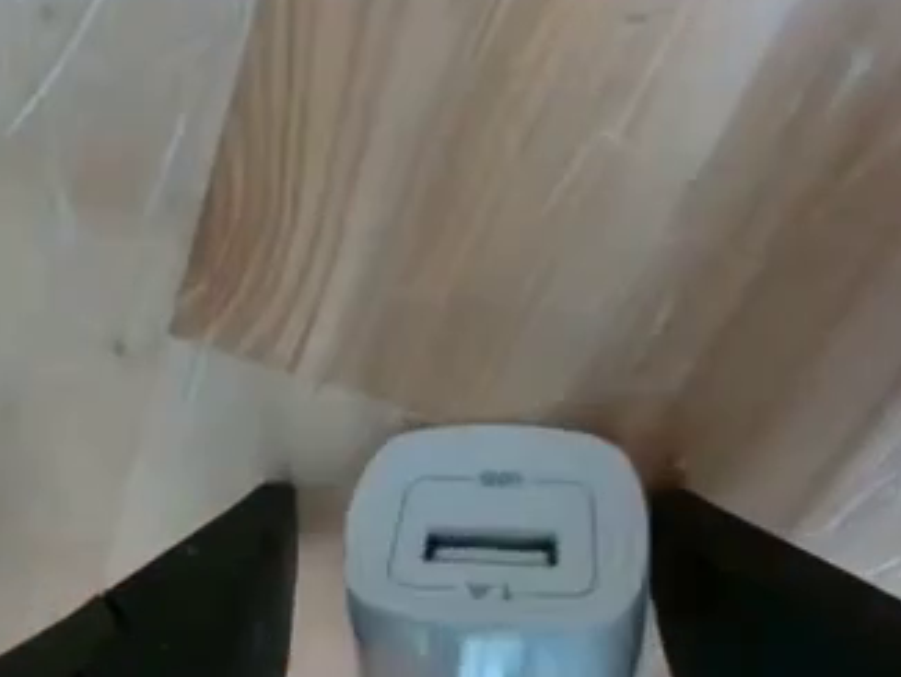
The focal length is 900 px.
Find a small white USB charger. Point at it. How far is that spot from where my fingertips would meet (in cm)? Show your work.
Where the fingertips would meet: at (472, 522), depth ≈ 10.9 cm
Small white USB charger: at (490, 617), depth ≈ 8.0 cm
Ahead = object depth - fingertip depth = 8.0 - 10.9 = -2.9 cm
Right of the fingertips ≈ -0.1 cm
Down from the fingertips ≈ 0.3 cm
Straight-line distance = sqrt(ahead^2 + right^2 + down^2) = sqrt((-2.9)^2 + (-0.1)^2 + 0.3^2) = 2.9 cm
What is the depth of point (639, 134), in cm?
7.9
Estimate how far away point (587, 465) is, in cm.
9.0
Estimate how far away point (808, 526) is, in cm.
10.5
